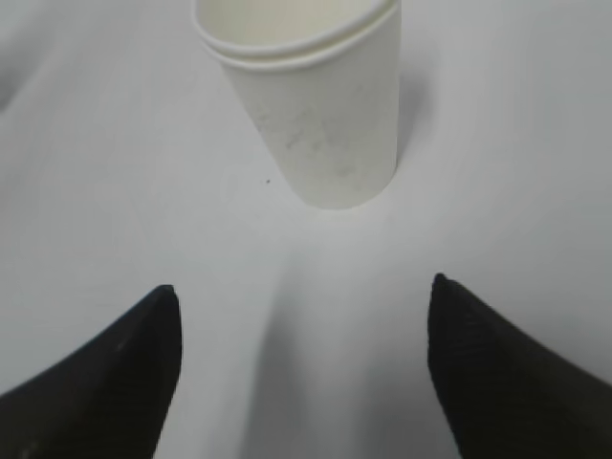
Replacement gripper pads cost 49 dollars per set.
**What's the camera's distance to the spot at 96,414? Round it.**
8 centimetres

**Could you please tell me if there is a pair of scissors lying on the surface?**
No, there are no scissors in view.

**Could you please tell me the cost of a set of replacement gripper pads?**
49 dollars per set

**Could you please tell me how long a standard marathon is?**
A standard marathon is about 42.2 kilometres long.

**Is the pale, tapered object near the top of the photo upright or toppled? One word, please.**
Upright

**Tell me how far into the scene the cup at 330,124 sits, measured from the camera. Round it.**
16 centimetres

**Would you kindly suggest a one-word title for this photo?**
Cup

